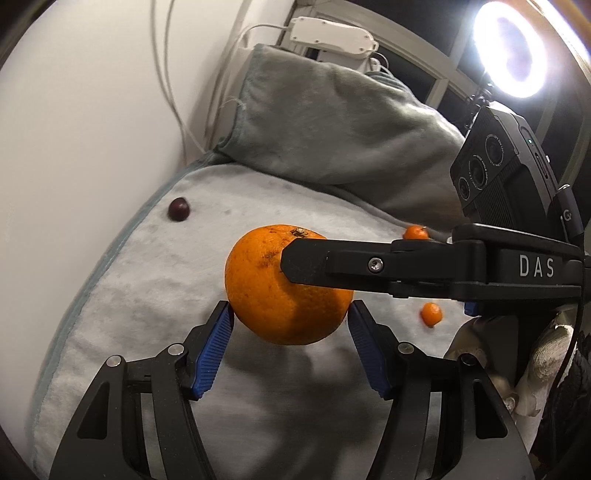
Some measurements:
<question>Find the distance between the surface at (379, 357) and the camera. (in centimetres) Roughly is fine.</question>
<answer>7 cm</answer>
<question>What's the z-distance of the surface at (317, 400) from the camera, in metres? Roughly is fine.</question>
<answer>0.13 m</answer>
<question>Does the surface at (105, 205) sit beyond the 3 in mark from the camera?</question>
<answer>yes</answer>
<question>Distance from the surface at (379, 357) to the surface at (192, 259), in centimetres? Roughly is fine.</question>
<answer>17 cm</answer>
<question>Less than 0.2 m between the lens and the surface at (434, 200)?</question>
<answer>no</answer>
